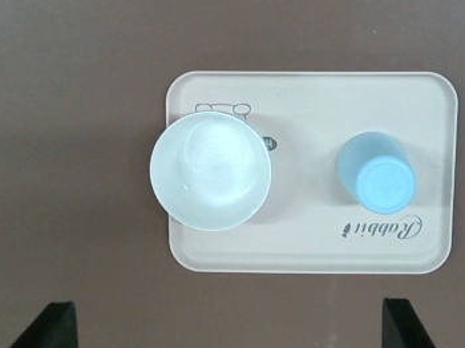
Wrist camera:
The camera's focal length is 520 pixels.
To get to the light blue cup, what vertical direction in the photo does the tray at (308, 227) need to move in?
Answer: Up.
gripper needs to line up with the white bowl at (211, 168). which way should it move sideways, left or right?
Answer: Left.
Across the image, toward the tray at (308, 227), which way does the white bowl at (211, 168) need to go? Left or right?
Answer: Right.
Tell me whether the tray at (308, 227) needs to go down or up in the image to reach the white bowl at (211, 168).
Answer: Up.
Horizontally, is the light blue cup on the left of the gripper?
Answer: No.
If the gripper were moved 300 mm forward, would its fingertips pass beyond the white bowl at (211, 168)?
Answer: No.
